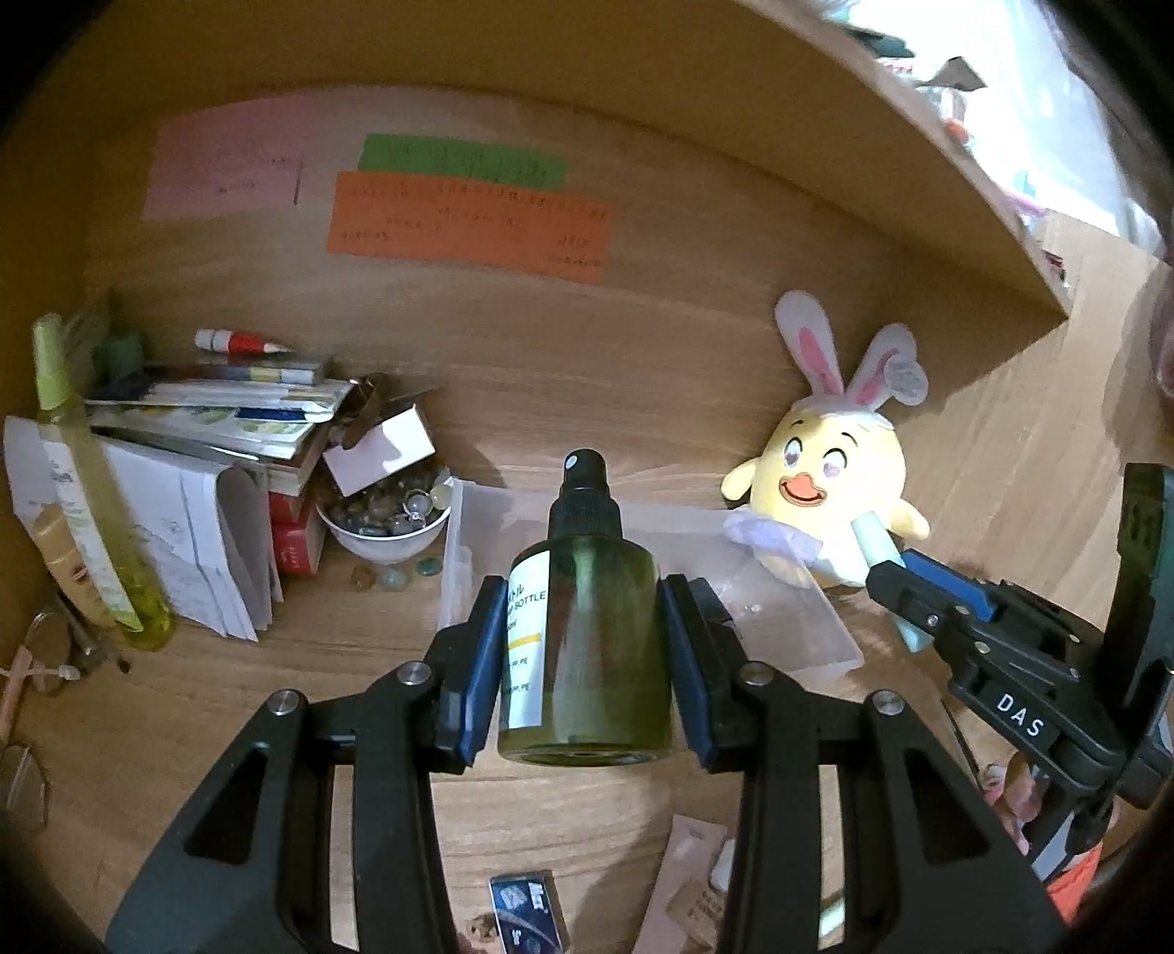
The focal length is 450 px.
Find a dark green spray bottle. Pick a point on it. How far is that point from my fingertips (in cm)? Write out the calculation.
Where the fingertips would meet: at (585, 592), depth ≈ 13.1 cm
Dark green spray bottle: at (585, 684), depth ≈ 7.9 cm
Ahead = object depth − fingertip depth = 7.9 − 13.1 = -5.2 cm
Right of the fingertips ≈ 0.0 cm
Down from the fingertips ≈ 0.5 cm
Distance = √(ahead² + right² + down²) = √((-5.2)² + 0.0² + 0.5²) = 5.2 cm
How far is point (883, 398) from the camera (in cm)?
36.1
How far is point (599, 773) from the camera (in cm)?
22.2
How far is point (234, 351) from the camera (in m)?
0.253
